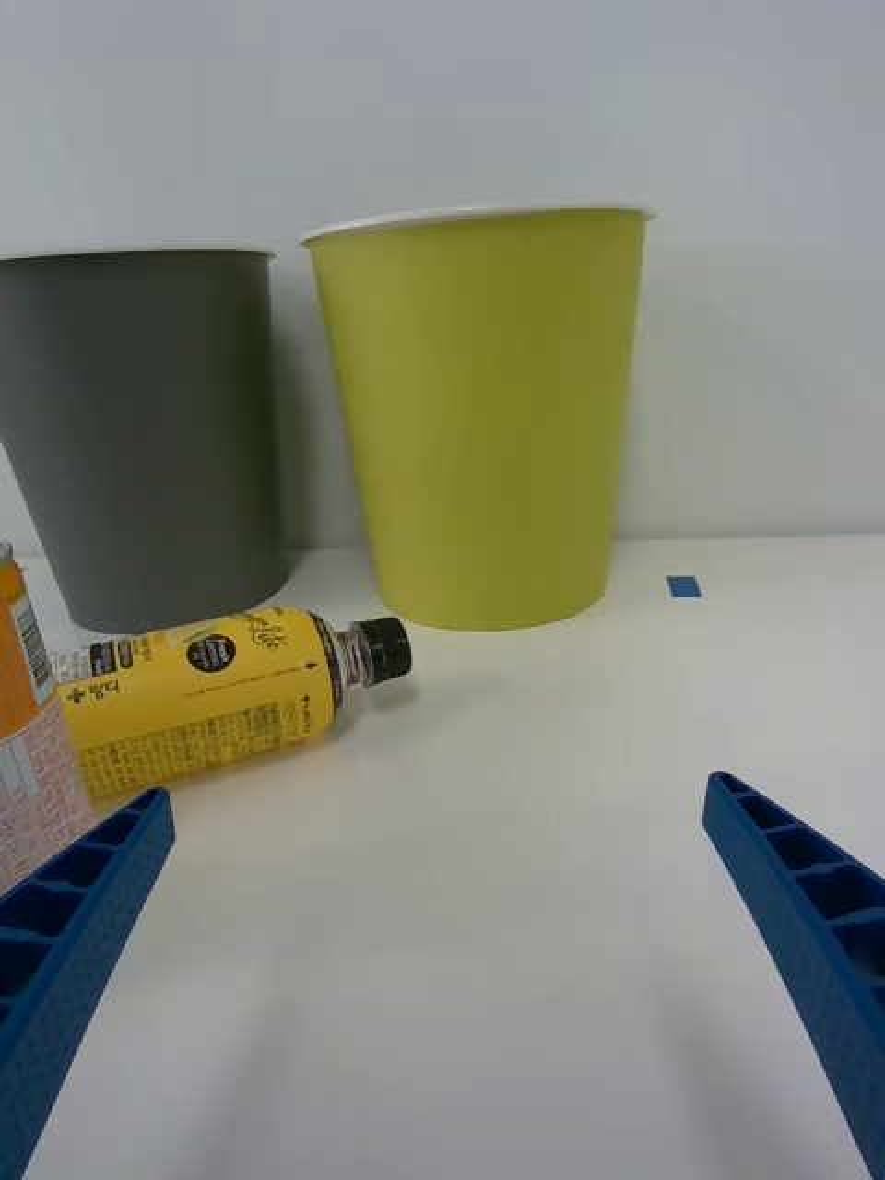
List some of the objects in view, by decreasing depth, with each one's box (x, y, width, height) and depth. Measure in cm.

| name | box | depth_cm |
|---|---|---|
| blue square sticker | [667, 575, 35, 22] | 49.7 |
| dark gray bucket | [0, 249, 286, 383] | 42.7 |
| yellow-green bucket | [304, 206, 345, 425] | 38.1 |
| yellow bottle | [52, 607, 359, 191] | 29.0 |

